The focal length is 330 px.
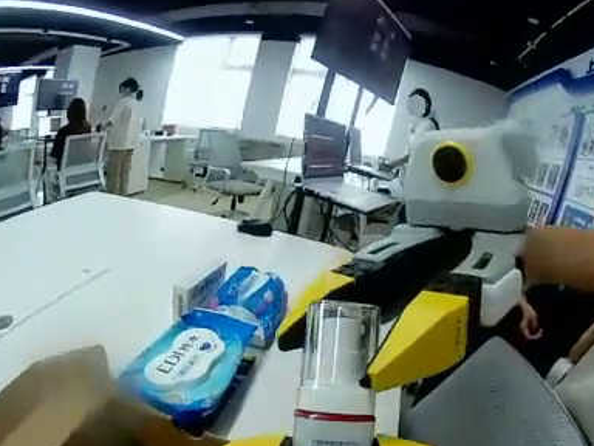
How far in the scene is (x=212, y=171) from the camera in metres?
3.05

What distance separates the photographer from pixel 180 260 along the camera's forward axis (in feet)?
2.14

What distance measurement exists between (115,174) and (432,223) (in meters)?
3.58

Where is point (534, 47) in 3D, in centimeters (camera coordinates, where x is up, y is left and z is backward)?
(199.4, -230.7, -235.1)

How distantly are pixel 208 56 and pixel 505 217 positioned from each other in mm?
5494

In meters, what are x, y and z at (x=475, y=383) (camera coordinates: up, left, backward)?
(-0.161, -0.185, -0.271)

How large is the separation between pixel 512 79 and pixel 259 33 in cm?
355.1

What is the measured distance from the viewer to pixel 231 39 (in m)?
4.53

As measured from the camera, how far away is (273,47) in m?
4.44

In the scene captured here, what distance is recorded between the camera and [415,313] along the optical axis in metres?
0.10

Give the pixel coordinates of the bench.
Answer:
(25, 285)

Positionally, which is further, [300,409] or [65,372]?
[65,372]

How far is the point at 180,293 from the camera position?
43.9 centimetres

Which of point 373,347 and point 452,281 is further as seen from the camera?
point 452,281

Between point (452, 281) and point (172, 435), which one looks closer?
point (452, 281)

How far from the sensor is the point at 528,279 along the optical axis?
20.3 centimetres

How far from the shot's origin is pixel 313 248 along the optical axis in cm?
84.9

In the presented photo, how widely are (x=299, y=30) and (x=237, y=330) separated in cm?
473.6
